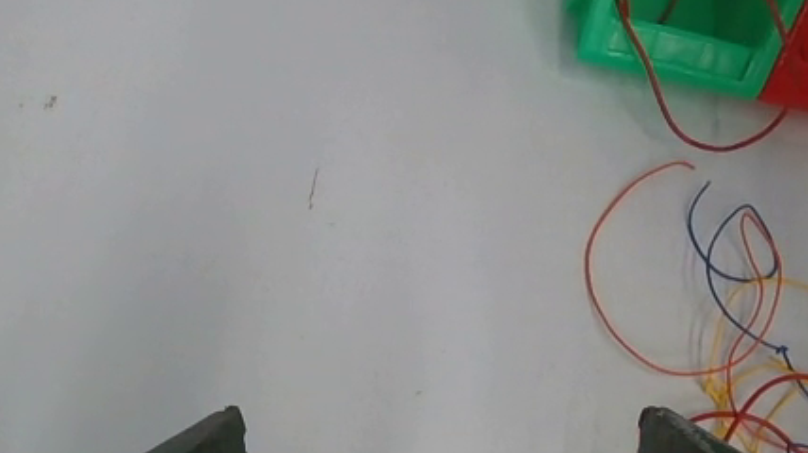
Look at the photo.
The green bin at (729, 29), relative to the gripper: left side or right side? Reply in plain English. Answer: The green bin at (729, 29) lies to the gripper's right.
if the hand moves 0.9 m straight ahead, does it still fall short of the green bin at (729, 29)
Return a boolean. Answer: false
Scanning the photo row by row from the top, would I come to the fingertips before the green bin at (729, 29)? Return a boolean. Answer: False.
